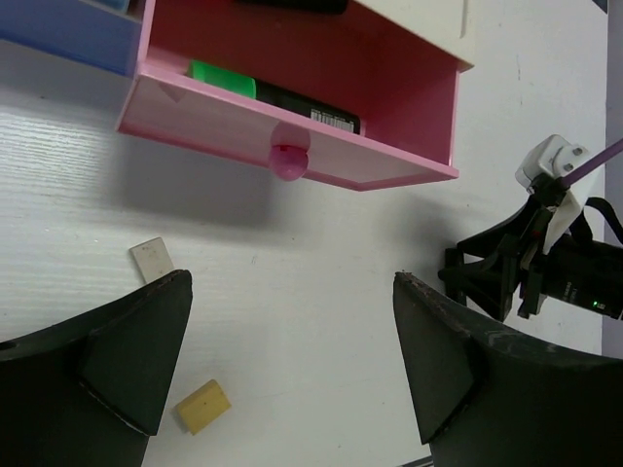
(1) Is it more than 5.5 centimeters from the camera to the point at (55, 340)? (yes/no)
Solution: yes
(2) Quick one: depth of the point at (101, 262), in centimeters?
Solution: 24.6
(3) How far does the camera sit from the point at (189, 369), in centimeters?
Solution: 27.5
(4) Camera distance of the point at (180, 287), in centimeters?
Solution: 13.8
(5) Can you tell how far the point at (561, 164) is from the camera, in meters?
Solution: 0.272
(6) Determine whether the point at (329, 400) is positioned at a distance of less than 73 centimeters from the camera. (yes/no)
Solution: yes
